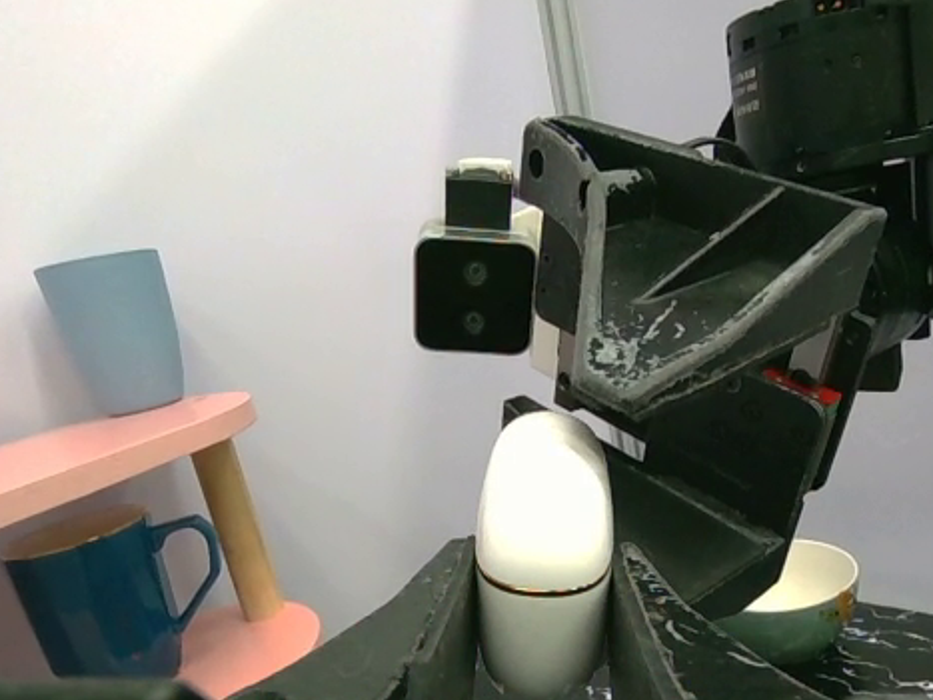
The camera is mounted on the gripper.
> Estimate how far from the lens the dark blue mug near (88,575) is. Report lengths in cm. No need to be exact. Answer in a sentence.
The dark blue mug near (88,575) appears at a camera distance of 45 centimeters.
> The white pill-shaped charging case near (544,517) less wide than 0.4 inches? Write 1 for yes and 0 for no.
0
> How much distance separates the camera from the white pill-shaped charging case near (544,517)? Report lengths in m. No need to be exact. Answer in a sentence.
The camera sees the white pill-shaped charging case near (544,517) at a depth of 0.12 meters.
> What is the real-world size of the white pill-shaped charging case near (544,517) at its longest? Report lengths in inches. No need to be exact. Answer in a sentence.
The longest side of the white pill-shaped charging case near (544,517) is approximately 2 inches.
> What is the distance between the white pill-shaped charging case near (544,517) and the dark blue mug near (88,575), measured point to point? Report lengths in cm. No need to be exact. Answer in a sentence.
As the crow flies, the white pill-shaped charging case near (544,517) to the dark blue mug near (88,575) is 43 centimeters.
